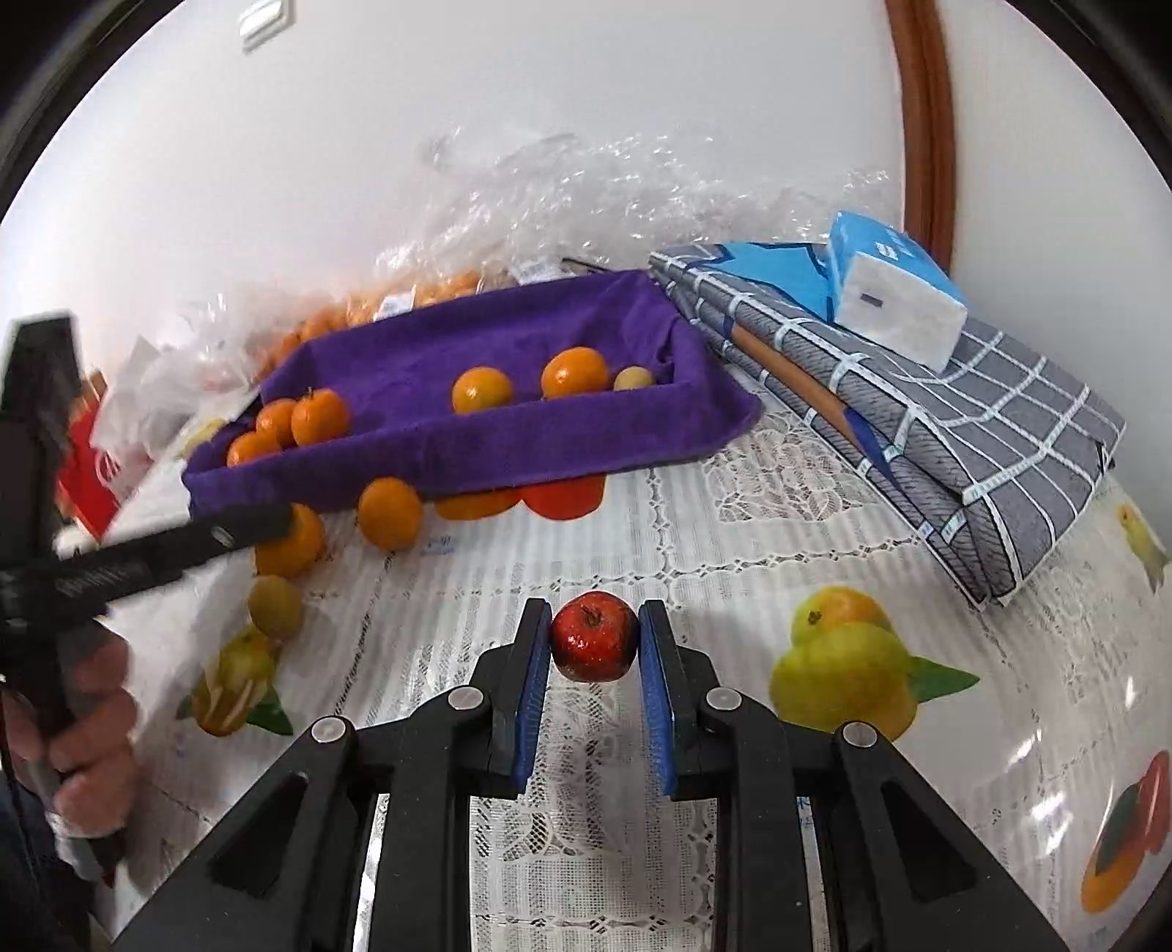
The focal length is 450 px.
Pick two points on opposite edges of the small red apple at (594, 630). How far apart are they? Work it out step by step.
True size: about 2.3 cm
Edge pixels: (594, 591), (594, 682)
Apparent size = 682 - 591 = 91 px
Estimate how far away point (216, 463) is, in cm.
23.0
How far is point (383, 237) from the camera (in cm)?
44.4
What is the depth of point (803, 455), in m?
0.202
